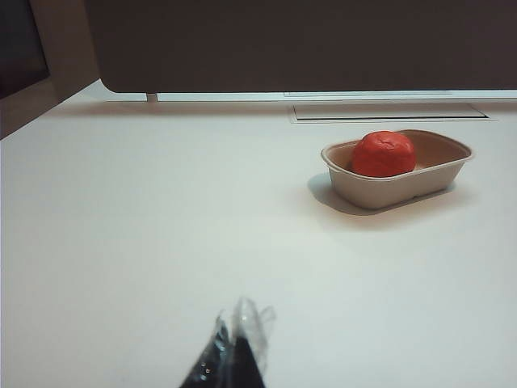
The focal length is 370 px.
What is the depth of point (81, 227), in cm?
40.6
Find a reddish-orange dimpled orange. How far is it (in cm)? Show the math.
Location: (384, 154)
Edge pixels: (351, 154), (415, 154)
Size in pixels = 415 - 351 = 64 px
Physical size ~ 7.3 cm
Distance = focal length * physical size / size in pixels = 370 * 7.3 / 64 = 42.2 cm
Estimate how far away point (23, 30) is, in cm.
290.1
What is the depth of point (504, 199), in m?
0.450
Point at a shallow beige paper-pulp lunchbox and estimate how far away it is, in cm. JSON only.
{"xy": [404, 187], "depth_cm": 41.6}
